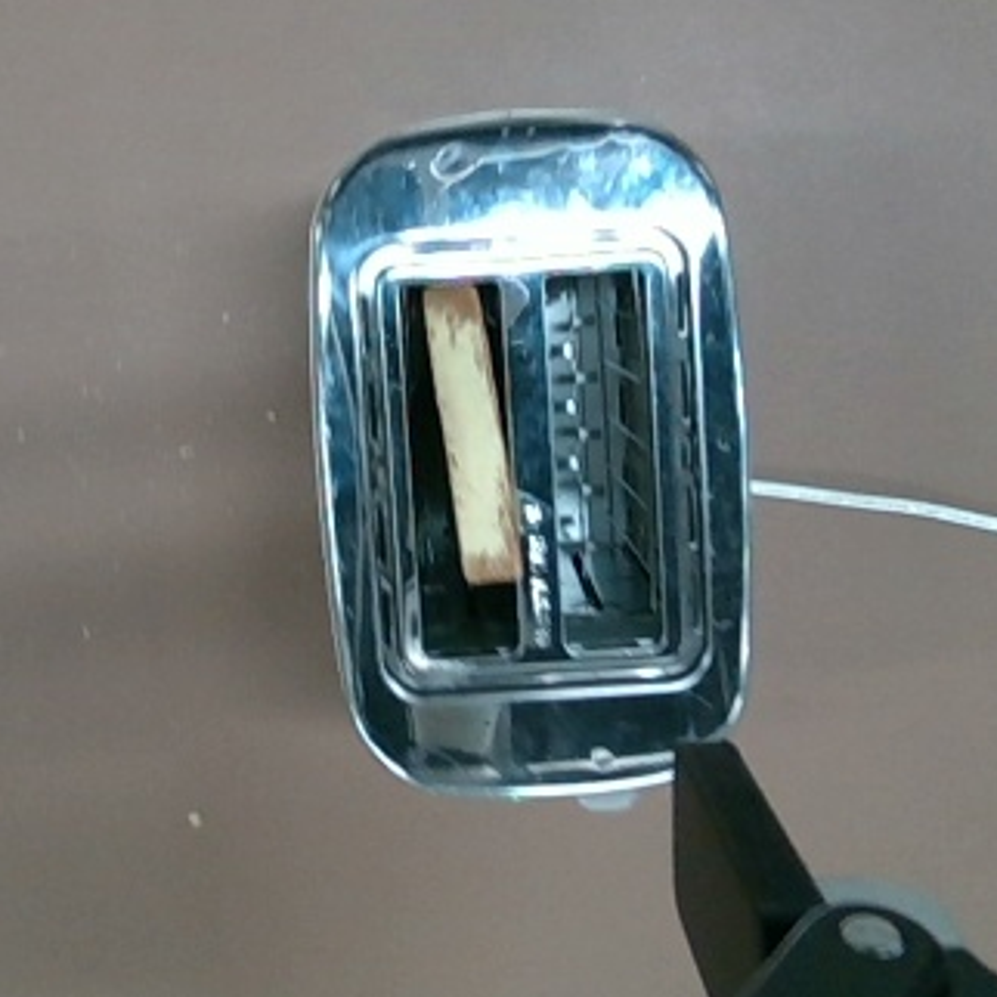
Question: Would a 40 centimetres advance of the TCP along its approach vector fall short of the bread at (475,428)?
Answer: Nope.

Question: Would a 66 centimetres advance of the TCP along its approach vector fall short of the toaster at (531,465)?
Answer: Nope.

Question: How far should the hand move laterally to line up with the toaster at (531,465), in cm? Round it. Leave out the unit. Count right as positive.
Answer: 6

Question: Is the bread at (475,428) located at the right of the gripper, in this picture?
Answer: Yep.

